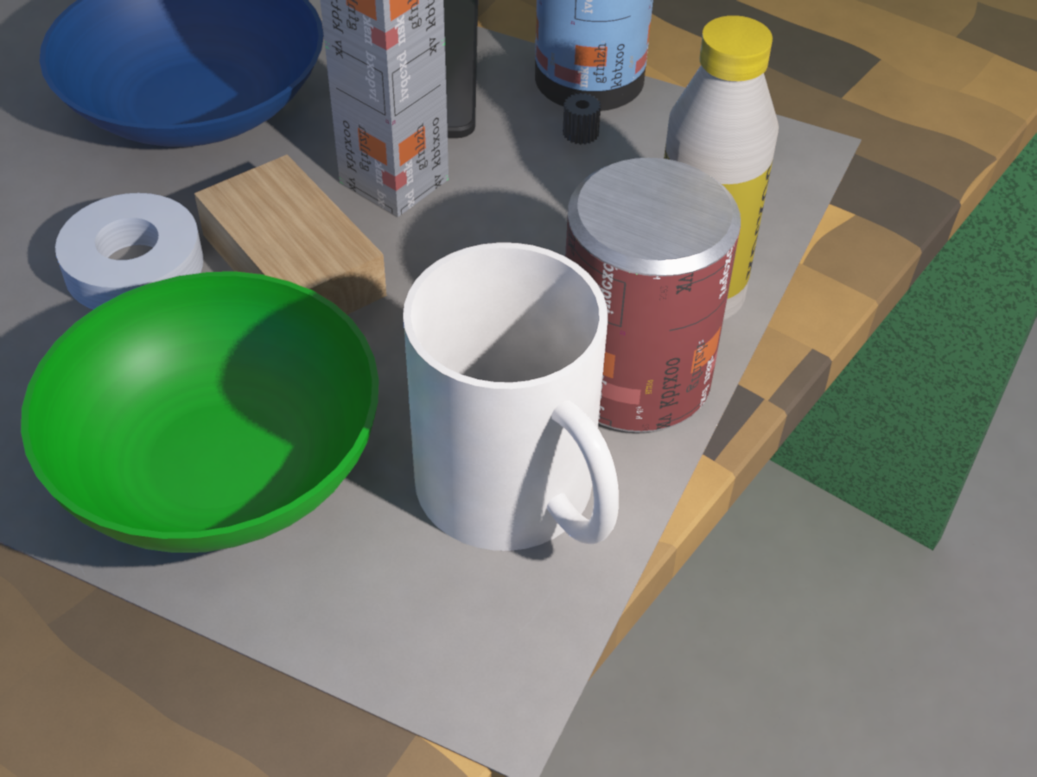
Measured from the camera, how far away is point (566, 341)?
59.4 cm

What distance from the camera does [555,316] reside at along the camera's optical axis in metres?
0.59

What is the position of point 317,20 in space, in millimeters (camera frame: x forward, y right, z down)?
(786, -116, -212)

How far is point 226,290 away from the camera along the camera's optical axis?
64.6 centimetres

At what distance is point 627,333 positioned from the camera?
1.933 ft

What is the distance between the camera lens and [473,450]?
21.54 inches

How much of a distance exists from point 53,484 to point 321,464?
0.380ft

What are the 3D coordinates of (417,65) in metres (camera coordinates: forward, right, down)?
(0.683, -0.050, -0.162)

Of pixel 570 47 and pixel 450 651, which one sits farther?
pixel 570 47

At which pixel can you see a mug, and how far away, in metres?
(509, 433), 0.536 metres

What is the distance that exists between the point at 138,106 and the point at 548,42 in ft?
0.79

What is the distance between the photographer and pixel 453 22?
0.85 m

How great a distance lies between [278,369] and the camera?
65.0 cm

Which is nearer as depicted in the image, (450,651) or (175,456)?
(450,651)

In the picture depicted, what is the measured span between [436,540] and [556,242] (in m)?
0.20

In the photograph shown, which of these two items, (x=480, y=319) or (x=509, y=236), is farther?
(x=509, y=236)

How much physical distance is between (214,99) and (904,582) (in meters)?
0.95

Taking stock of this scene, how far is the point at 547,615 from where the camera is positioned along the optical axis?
57.6 cm
